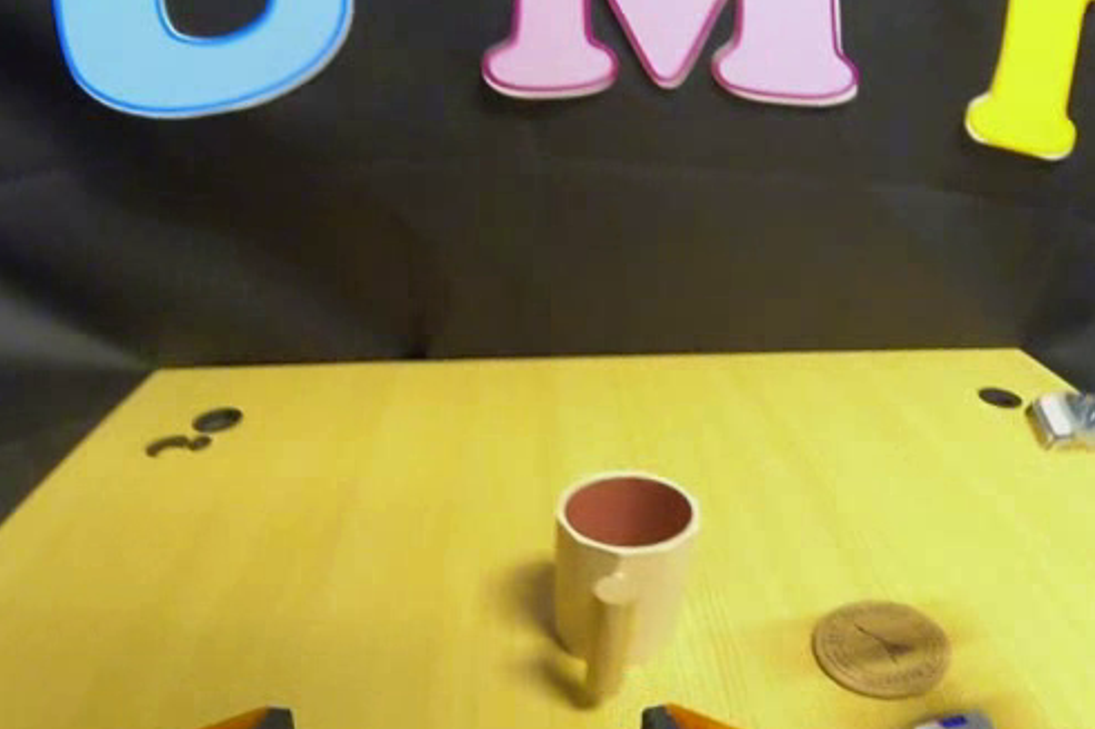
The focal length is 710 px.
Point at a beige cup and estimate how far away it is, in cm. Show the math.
Location: (623, 507)
Edge pixels: (553, 583), (680, 589)
Span in the image = √((680 − 553)² + (589 − 583)²) = 127 px
Real span ≈ 7.0 cm
Depth = focal length × real span ÷ span in the image = 710 × 7.0 ÷ 127 = 39.1 cm
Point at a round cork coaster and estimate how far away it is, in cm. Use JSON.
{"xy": [882, 647], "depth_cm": 36.6}
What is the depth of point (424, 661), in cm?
39.7
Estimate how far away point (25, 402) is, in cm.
70.3
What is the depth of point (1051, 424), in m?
0.545
